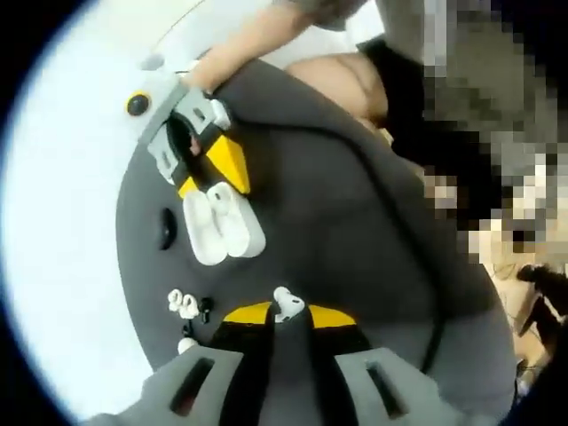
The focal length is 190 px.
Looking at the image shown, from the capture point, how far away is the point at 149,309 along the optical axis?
0.255 m

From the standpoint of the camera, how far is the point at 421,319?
8.2cm

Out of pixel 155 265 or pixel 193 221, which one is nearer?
pixel 193 221

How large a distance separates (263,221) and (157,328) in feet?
1.032

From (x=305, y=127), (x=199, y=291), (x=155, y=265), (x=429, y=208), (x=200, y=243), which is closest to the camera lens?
(x=429, y=208)

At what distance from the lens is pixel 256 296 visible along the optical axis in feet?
0.455

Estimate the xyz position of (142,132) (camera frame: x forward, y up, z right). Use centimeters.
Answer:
(13.2, 8.7, -14.9)

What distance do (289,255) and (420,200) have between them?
9.4 cm

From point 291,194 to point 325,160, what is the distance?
35 millimetres

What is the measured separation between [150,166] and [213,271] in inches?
12.27

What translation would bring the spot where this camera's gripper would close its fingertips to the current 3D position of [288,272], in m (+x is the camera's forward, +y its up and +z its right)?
(0.004, 0.013, 0.002)

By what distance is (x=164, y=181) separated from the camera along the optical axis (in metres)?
0.250

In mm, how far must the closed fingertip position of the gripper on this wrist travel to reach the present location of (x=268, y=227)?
48

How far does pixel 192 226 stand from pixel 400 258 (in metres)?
0.135

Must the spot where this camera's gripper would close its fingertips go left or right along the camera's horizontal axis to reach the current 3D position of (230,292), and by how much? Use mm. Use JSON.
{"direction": "left", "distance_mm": 50}

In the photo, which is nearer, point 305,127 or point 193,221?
point 193,221

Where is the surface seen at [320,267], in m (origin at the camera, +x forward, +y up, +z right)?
(0.118, -0.032, 0.020)

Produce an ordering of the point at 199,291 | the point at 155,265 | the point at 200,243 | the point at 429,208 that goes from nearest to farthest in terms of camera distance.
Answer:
the point at 429,208 → the point at 200,243 → the point at 199,291 → the point at 155,265

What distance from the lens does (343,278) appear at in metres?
0.110

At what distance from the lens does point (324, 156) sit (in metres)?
0.127

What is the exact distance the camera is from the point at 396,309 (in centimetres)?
9.1

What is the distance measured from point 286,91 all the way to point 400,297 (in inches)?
7.74

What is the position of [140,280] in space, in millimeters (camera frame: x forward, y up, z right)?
(280, -127, -306)

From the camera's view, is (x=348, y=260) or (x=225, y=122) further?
(x=225, y=122)

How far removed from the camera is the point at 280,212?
13.8 cm

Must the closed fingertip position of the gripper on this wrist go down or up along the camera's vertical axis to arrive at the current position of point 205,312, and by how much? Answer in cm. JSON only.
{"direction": "down", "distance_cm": 4.6}

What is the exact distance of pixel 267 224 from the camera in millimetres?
142
